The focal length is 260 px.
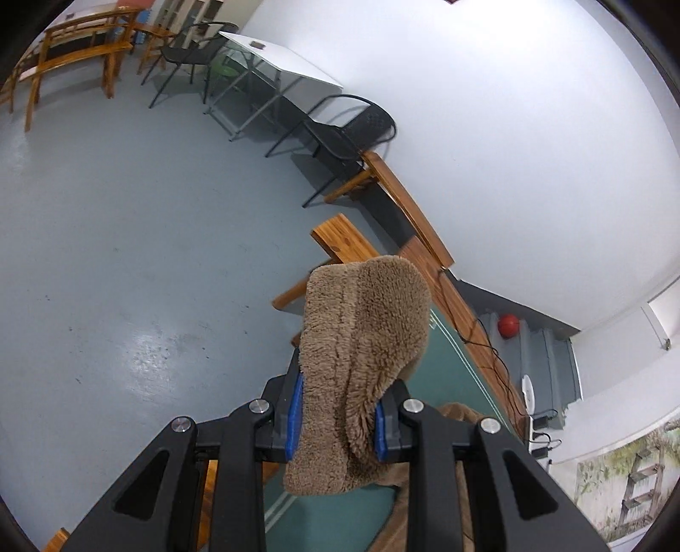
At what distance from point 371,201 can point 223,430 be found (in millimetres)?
2160

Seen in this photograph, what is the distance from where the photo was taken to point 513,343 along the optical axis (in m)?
1.790

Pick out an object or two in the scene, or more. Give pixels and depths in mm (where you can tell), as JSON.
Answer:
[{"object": "white table", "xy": [281, 60]}, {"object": "towel", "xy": [366, 348], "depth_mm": 91}, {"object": "red ball", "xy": [509, 326], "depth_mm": 1827}, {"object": "table stand black metal chairs", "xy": [340, 136], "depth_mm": 1714}]

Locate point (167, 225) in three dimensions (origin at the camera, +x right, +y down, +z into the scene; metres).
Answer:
(-0.816, -0.314, 1.055)

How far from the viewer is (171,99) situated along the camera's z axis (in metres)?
1.370

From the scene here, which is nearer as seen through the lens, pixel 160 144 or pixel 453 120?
pixel 160 144

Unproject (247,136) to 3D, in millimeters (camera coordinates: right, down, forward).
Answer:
(-683, -1185, 1682)

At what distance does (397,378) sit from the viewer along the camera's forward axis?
0.093 meters

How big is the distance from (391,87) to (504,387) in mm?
1994

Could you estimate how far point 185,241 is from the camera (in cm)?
109.1

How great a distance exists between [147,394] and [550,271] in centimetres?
263.2

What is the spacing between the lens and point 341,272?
0.341 feet

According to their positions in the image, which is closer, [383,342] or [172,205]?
[383,342]

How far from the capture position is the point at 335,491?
79 millimetres

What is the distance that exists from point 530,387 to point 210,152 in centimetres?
273.0

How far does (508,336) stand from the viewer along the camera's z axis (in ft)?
6.024

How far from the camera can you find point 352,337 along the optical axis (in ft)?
0.306

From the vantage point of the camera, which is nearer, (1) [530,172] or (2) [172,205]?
(2) [172,205]
